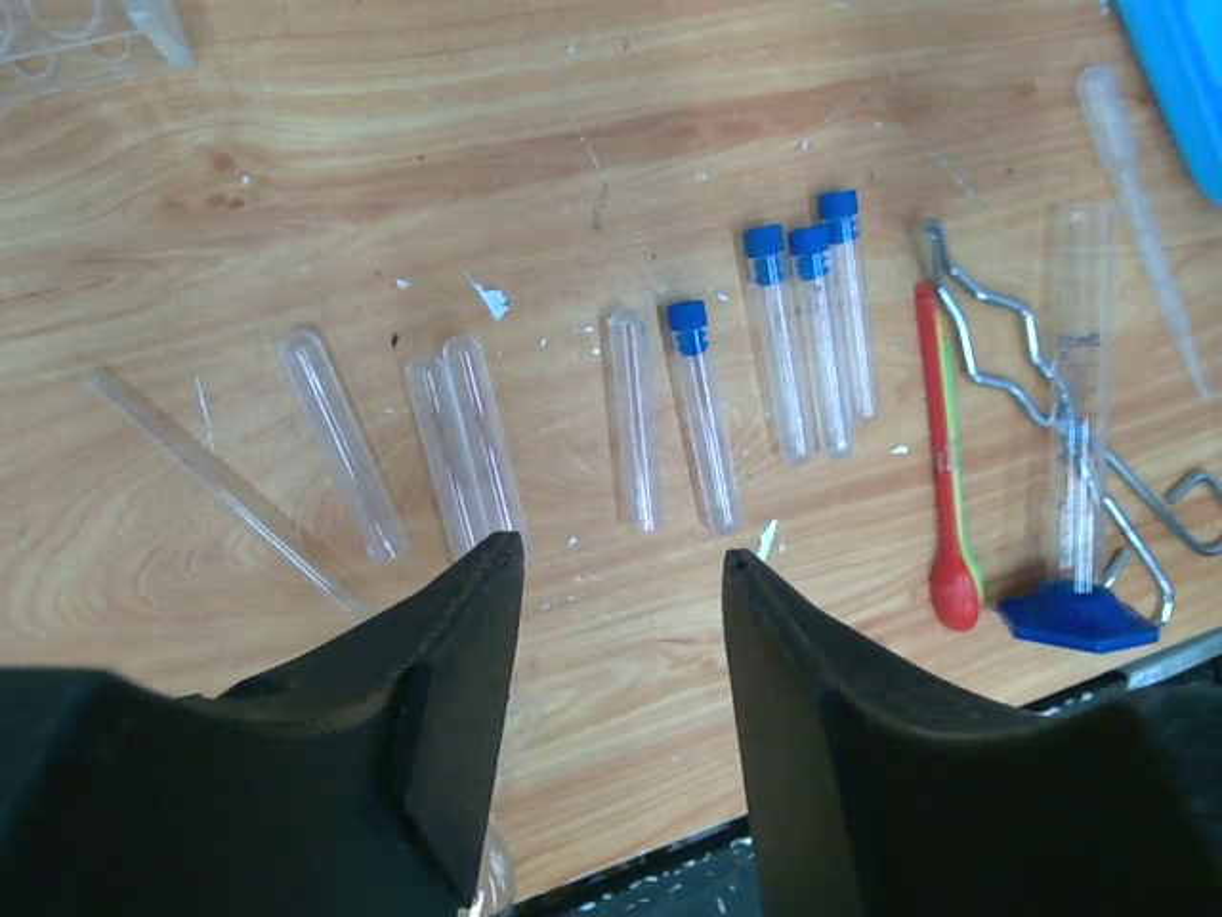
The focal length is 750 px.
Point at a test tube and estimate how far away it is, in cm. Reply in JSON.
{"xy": [690, 316], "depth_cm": 24.8}
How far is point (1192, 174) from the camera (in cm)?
30.0
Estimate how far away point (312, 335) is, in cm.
22.6
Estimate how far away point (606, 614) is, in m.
0.274
